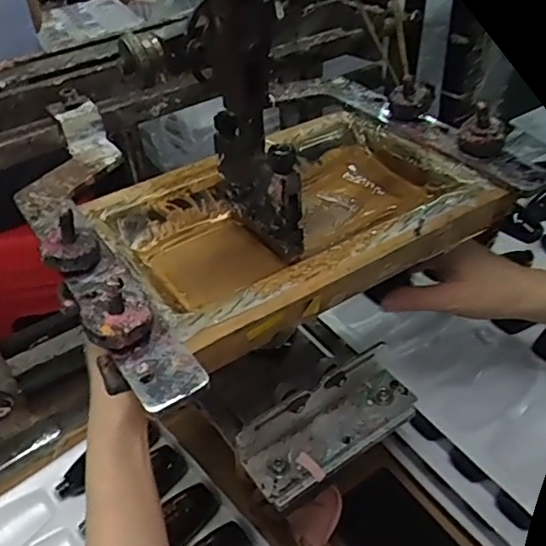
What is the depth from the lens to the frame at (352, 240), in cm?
38.9
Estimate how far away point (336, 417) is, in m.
0.402
